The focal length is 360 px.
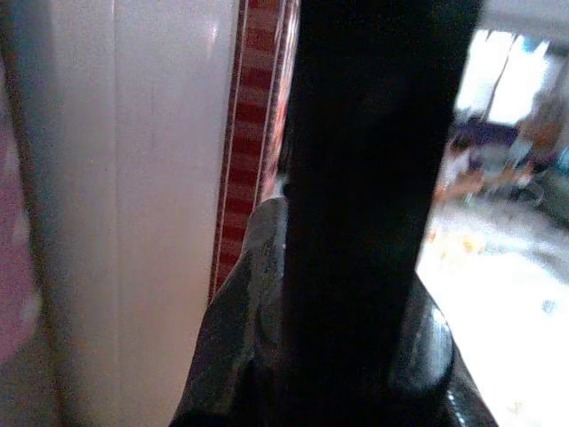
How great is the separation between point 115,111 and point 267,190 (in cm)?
27.5

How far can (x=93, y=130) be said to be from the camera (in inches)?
23.63

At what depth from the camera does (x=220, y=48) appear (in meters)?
0.522

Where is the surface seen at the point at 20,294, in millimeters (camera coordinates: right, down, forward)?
(-401, 126, 547)

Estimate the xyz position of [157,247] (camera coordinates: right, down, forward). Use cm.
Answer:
(-23.2, 6.8, 65.8)

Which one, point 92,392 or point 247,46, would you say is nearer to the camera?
point 247,46

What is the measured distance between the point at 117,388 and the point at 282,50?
78.0cm

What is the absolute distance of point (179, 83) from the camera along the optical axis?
1.804 feet

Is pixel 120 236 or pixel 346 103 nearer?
pixel 346 103

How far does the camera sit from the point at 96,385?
81.2 centimetres

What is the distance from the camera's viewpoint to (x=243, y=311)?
63mm

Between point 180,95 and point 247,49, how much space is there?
127 millimetres

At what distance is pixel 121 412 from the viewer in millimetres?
829

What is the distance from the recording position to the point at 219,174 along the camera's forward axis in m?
0.586

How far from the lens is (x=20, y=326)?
556mm

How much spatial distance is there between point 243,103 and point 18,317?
0.470 meters

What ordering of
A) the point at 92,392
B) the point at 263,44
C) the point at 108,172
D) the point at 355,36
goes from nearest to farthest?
1. the point at 355,36
2. the point at 263,44
3. the point at 108,172
4. the point at 92,392

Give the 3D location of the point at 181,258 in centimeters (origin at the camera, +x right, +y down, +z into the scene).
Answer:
(-18.8, 8.6, 65.5)

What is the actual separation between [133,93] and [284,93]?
0.237 meters

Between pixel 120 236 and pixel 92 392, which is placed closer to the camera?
pixel 120 236

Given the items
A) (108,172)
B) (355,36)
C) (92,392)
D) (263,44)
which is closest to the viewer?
(355,36)

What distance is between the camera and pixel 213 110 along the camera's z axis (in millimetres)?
553

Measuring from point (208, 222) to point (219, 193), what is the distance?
0.191ft
